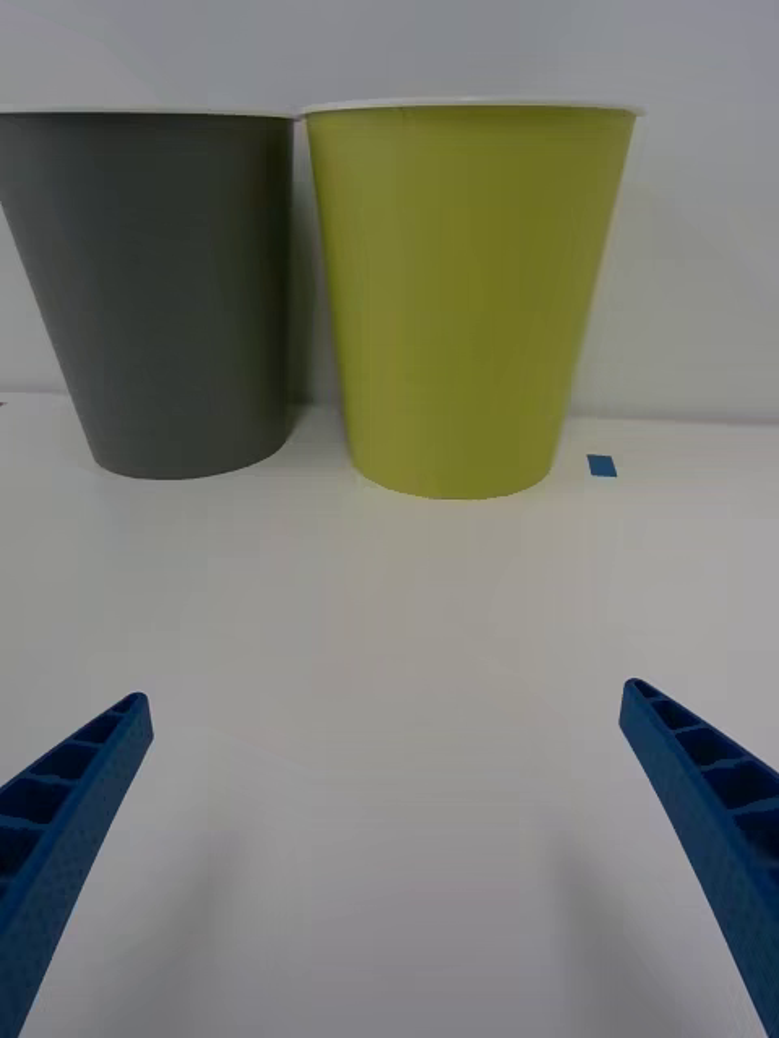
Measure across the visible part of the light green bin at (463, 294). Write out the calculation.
Real span ≈ 22.6 cm
Edge pixels: (470, 106), (470, 498)
Span in pixels = 498 - 106 = 392 px
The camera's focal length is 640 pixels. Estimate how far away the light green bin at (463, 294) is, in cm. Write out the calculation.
Distance = focal length * real span / span in pixels = 640 * 22.6 / 392 = 36.9 cm
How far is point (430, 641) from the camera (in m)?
0.311
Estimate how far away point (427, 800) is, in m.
0.235
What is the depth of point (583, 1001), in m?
0.178
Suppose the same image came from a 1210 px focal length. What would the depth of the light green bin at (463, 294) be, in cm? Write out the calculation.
Distance = focal length * real span / span in pixels = 1210 * 22.6 / 392 = 69.8 cm
